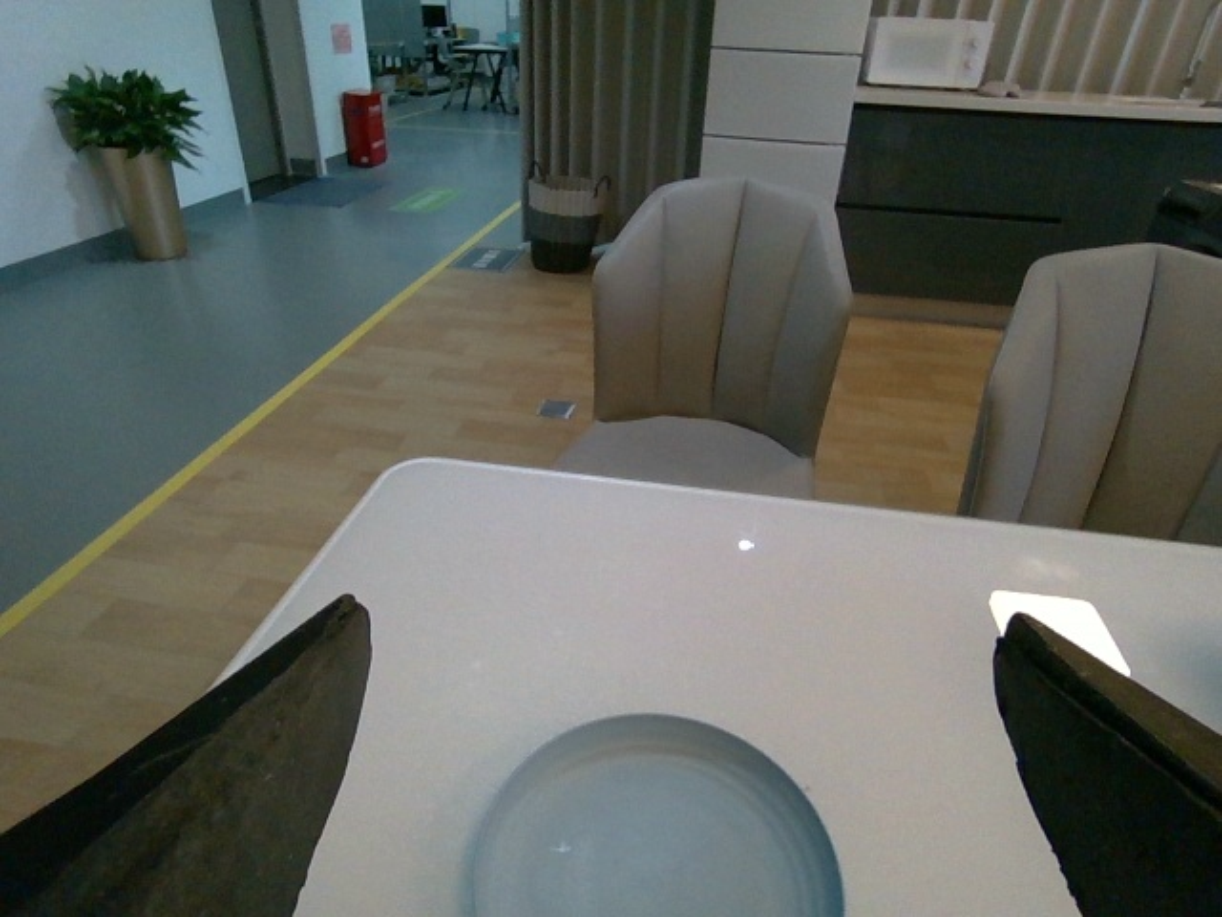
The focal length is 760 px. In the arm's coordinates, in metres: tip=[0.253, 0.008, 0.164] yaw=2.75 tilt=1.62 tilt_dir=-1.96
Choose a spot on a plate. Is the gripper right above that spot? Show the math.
Plate: pixel (653, 822)
Where the gripper would land: below the image
Gap right in the image: about 0.028 m
Gap up in the image: about 0.227 m
Image right, in the arm's axes = (cos(yaw), sin(yaw)) = (cos(2.75), sin(2.75)) = (-0.924, 0.382)
Image up, in the arm's axes = (-sin(yaw), cos(yaw)) = (-0.382, -0.924)
Move = gap right * image right + gap up * image up = 0.028 * (-0.924, 0.382) + 0.227 * (-0.382, -0.924) = (-0.113, -0.199) m
Target = tip + move = (0.253, 0.008) + (-0.113, -0.199) = (0.140, -0.191) m
Length of the move = sqrt((-0.113)^2 + (-0.199)^2) = 0.229 m
Lined up (within 0.02 m)? 0.229 >= 0.02, so no
